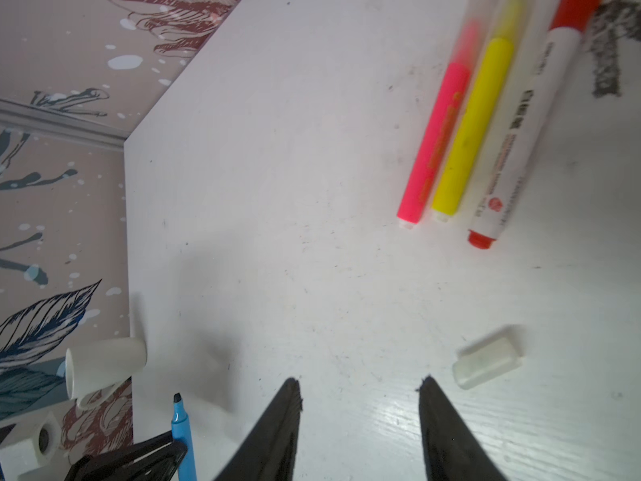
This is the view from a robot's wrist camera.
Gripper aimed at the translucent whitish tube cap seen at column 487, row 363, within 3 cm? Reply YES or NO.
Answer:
NO
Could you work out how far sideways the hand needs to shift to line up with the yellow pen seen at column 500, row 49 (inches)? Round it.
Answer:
Right 3 in
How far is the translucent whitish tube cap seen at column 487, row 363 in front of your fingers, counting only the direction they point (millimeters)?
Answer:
47 mm
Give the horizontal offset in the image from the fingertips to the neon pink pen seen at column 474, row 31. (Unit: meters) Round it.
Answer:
Right 0.07 m
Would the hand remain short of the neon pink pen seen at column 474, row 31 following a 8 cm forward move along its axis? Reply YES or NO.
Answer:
YES
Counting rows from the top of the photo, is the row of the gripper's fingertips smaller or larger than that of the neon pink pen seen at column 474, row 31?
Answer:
Larger
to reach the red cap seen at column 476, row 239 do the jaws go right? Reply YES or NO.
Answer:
YES
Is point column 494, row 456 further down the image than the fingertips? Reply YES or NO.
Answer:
YES
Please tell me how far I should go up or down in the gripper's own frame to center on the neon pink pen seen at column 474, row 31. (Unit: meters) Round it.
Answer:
Up 0.12 m
